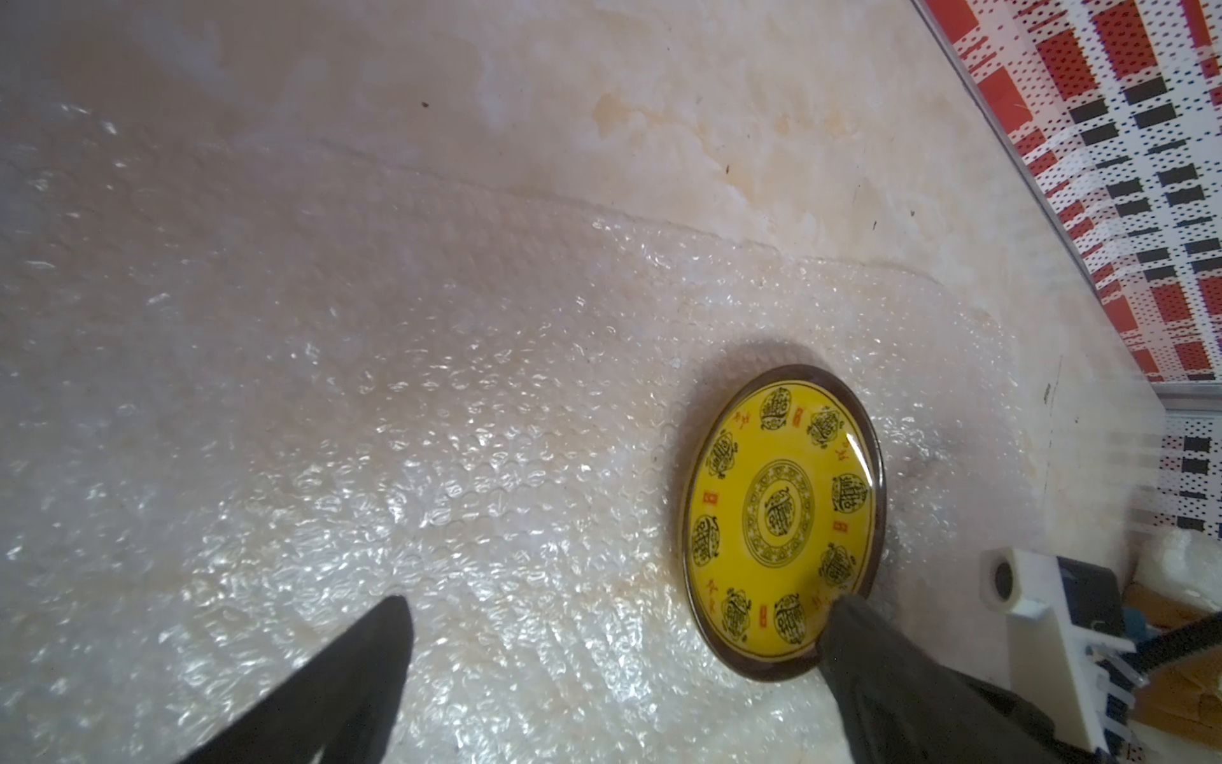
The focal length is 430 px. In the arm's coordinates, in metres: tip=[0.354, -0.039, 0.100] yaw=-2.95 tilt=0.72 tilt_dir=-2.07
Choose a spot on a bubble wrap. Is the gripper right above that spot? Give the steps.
Bubble wrap: pixel (396, 463)
Where the gripper would land: (509, 526)
Gap right in the picture ≈ -0.042 m
Gap up in the picture ≈ 0.025 m
Picture right, in the arm's axes = (cos(yaw), sin(yaw)) = (cos(-2.95), sin(-2.95)) = (-0.982, -0.190)
Picture up, in the arm's axes = (-sin(yaw), cos(yaw)) = (0.190, -0.982)
Move = gap right × picture right + gap up × picture up = -0.042 × (-0.982, -0.190) + 0.025 × (0.190, -0.982) = (0.046, -0.017) m
Target = tip + move = (0.354, -0.039) + (0.046, -0.017) = (0.400, -0.056) m
Length of the move = √(0.046² + (-0.017)²) = 0.049 m
Lined up (within 0.02 m)? 0.049 ≥ 0.02, so no
